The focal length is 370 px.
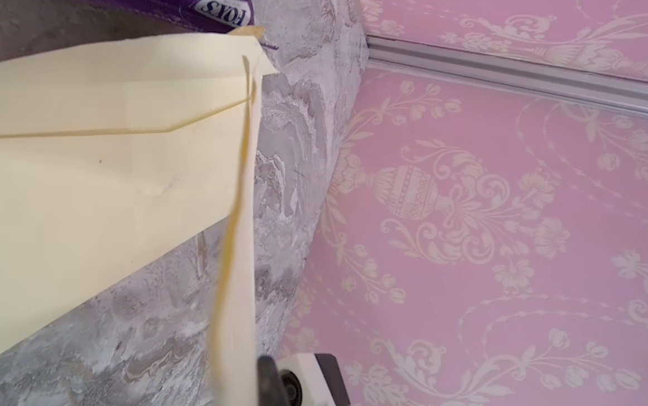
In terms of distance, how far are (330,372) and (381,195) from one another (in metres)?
0.437

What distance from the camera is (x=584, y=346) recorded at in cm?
58.9

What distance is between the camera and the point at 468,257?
624 millimetres

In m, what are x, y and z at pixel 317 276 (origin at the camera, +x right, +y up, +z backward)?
(-0.018, -0.114, -0.669)

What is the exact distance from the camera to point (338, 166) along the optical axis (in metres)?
0.674

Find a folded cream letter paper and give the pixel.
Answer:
[236,273]

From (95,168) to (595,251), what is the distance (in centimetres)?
63.6

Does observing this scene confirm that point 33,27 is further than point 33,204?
No

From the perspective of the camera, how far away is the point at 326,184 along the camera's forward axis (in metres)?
0.595

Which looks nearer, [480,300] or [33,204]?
[33,204]

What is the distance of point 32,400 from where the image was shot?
6.93 inches

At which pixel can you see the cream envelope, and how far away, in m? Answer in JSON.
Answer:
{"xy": [83, 192], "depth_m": 0.165}

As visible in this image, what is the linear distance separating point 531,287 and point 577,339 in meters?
0.074

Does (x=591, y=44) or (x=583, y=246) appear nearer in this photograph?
(x=591, y=44)

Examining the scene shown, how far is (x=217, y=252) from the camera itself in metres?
0.321

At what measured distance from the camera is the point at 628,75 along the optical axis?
559 millimetres

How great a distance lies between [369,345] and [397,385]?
2.46 inches

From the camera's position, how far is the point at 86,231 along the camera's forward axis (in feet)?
0.569

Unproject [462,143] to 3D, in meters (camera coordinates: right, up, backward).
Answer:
(0.208, 0.091, -0.634)
